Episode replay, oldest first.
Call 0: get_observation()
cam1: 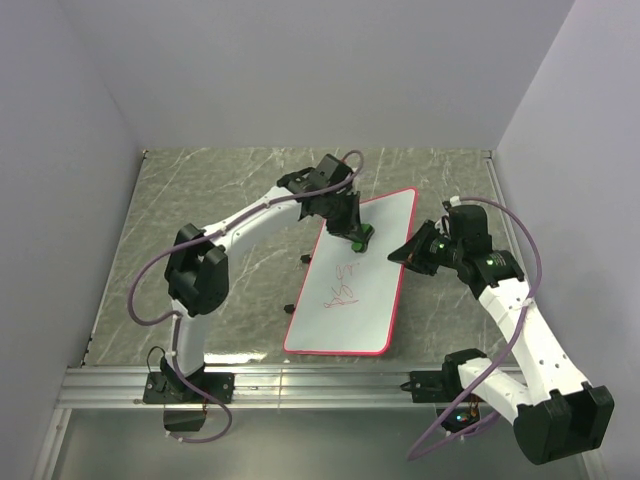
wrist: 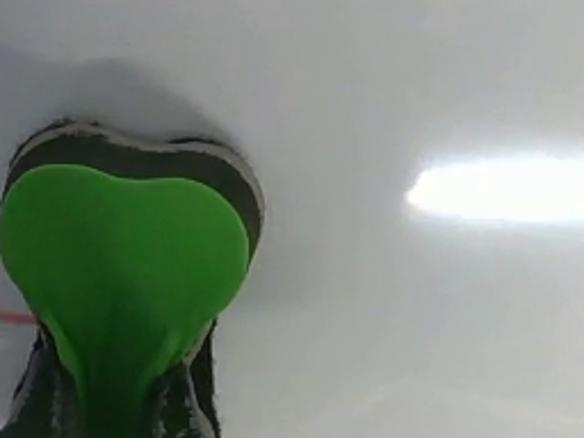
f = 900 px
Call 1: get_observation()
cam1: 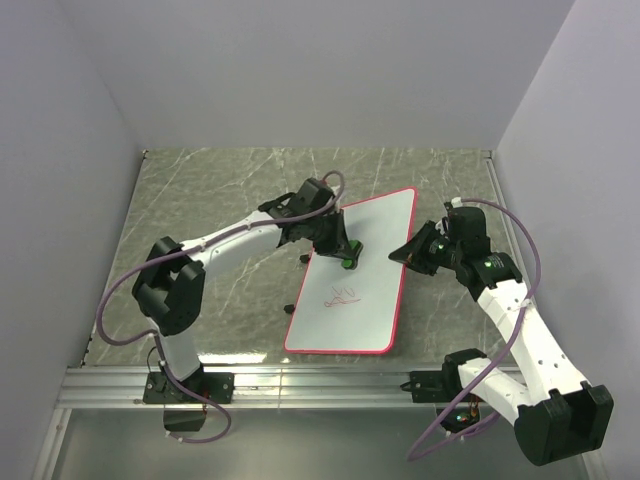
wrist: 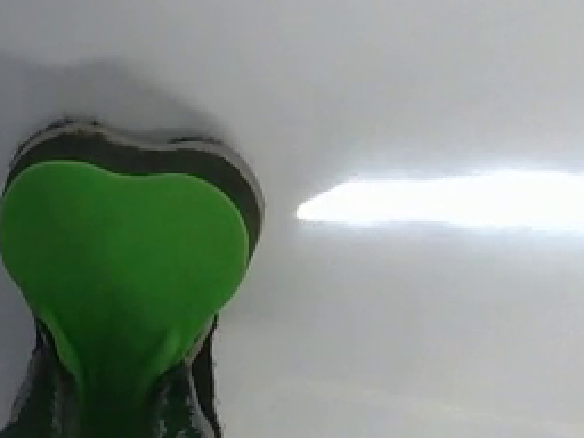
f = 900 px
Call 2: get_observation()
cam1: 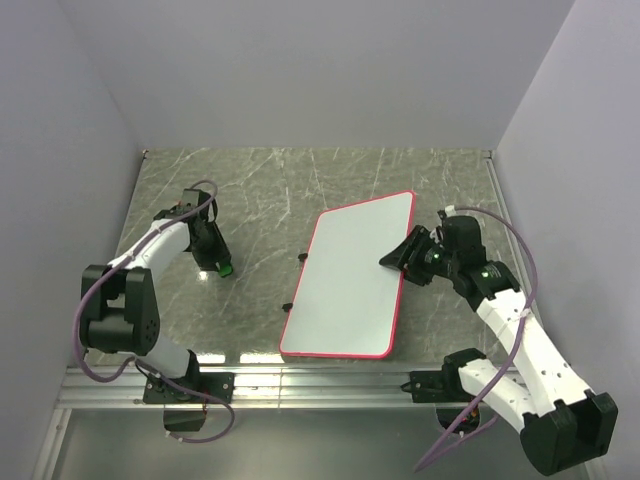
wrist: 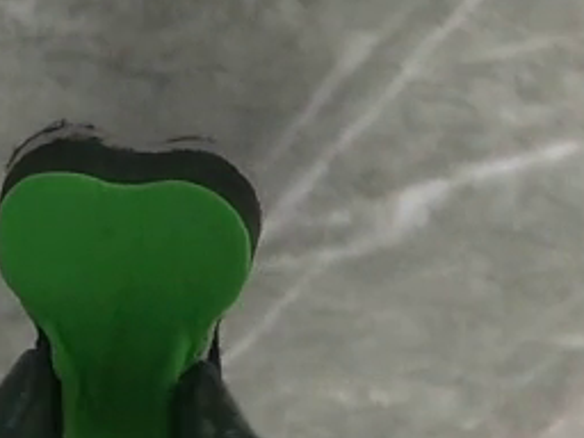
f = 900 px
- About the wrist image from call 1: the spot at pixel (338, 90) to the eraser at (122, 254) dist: 4.0 cm.
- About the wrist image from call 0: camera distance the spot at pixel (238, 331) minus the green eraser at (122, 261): 3.2 cm.
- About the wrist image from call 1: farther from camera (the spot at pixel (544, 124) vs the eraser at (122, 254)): The spot at pixel (544, 124).
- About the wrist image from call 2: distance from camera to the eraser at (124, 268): 11.9 cm.
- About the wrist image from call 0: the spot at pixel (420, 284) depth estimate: 14.8 cm.
